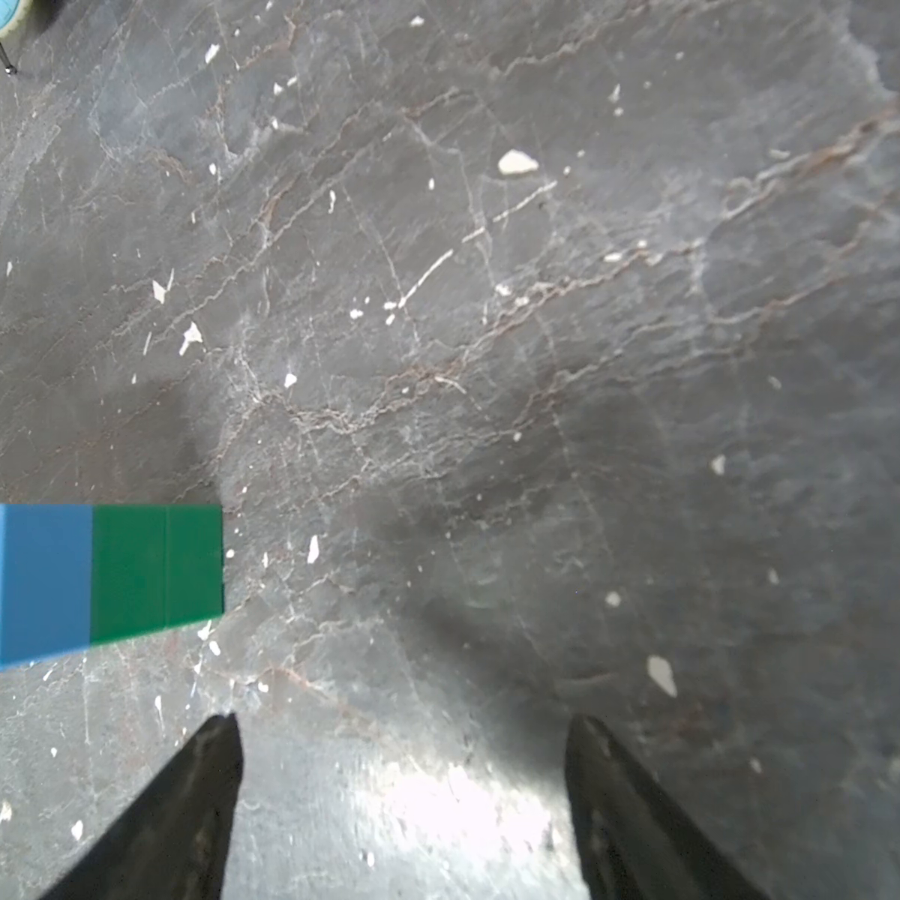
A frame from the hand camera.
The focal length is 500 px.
**which way to nudge the arm for the green brick located at (192, 523), left or right
Reply in plain English.**
left

**Forward gap along the approach axis between gripper tips and the green brick located at (192, 523)? (Unit: m) Reply in plain English.**
Roughly 0.060 m ahead of the tips.

**What's the vertical misalignment between the gripper heading and the green brick located at (192, 523), seen in the wrist cam? (Unit: m) Reply in plain English.**
That's 0.004 m up, gripper frame.

